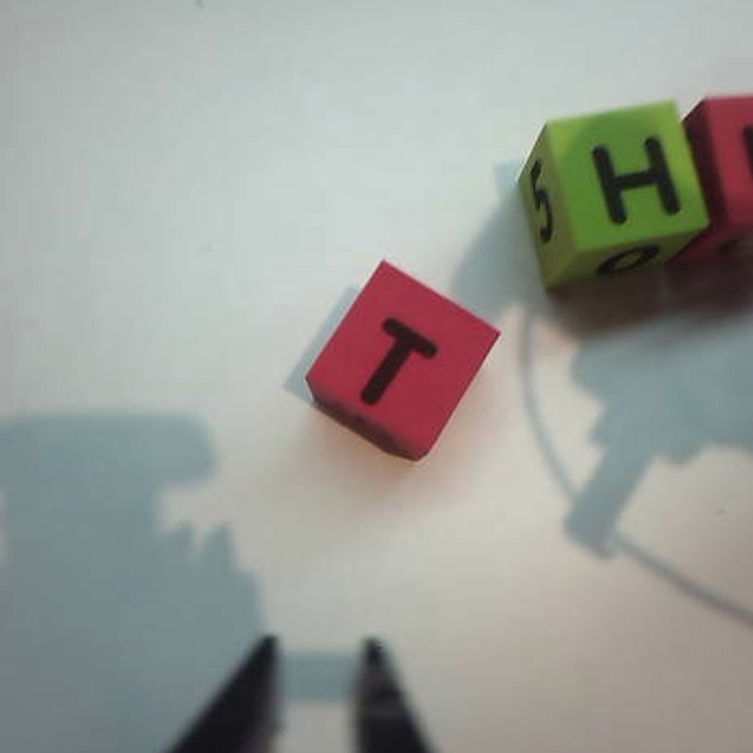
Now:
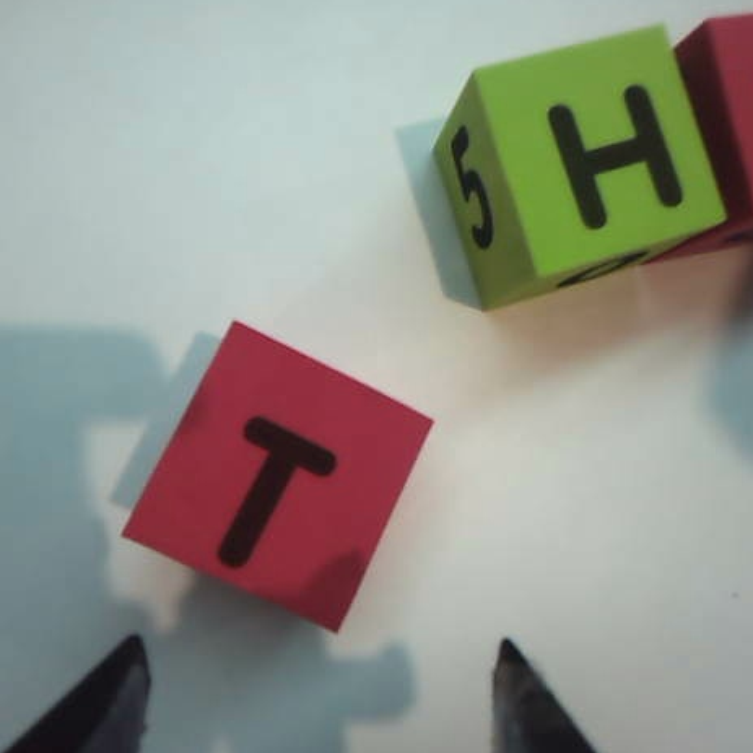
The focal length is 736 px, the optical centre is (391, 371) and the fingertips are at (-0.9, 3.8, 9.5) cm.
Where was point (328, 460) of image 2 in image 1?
[432, 349]
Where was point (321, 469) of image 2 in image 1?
[427, 354]
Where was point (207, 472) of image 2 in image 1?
[358, 347]
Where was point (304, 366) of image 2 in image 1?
[422, 291]
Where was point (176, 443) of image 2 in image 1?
[341, 328]
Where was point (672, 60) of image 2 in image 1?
[680, 125]
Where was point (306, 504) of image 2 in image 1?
[416, 374]
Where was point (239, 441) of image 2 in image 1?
[379, 331]
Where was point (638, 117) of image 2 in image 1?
[652, 157]
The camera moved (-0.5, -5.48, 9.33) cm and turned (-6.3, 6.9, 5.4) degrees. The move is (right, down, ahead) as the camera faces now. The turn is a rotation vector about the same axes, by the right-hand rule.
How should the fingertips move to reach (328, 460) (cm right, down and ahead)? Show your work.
Match in image 1: (432, 349)
Lens distortion: small
Corrected for the turn = (432, 349) rotated by (6.3, -6.9, -5.4) degrees = (337, 268)
Parallax in y = 268 − 460 = -192 px
Pixels from centre = 268 − 371 = -103 px
Depth = (focal length × move down − pixels from centre × move ahead) / parallax = (736 × (-5.48) − (-103) × 9.33) / (-192) = (-4033.28 − (-960.99)) / (-192) = -3072.29 / (-192) = 16.0 cm
Right of the camera = (x − centre x) × depth / focal length = (328 − 391) × 16.0 / 736 = -1.4 cm
Down from the camera = (y − centre y) × depth / focal length = (460 − 371) × 16.0 / 736 = 1.9 cm
From the fingertips = (right, down, depth) − fingertips = (-1.4, 1.9, 16.0) − (-0.9, 3.8, 9.5) = (-0.5, -1.9, 6.5) cm
Between the fingers? no
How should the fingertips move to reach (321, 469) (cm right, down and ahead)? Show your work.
Match in image 1: (427, 354)
Lens distortion: small
Corrected for the turn = (427, 354) rotated by (6.3, -6.9, -5.4) degrees = (333, 273)
Parallax in y = 273 − 469 = -196 px
Pixels from centre = 273 − 371 = -98 px
Depth = (focal length × move down − pixels from centre × move ahead) / parallax = (736 × (-5.48) − (-98) × 9.33) / (-196) = (-4033.28 − (-914.34)) / (-196) = -3118.94 / (-196) = 15.9 cm
Right of the camera = (x − centre x) × depth / focal length = (321 − 391) × 15.9 / 736 = -1.5 cm
Down from the camera = (y − centre y) × depth / focal length = (469 − 371) × 15.9 / 736 = 2.1 cm
From the fingertips = (right, down, depth) − fingertips = (-1.5, 2.1, 15.9) − (-0.9, 3.8, 9.5) = (-0.6, -1.7, 6.4) cm
Between the fingers? no
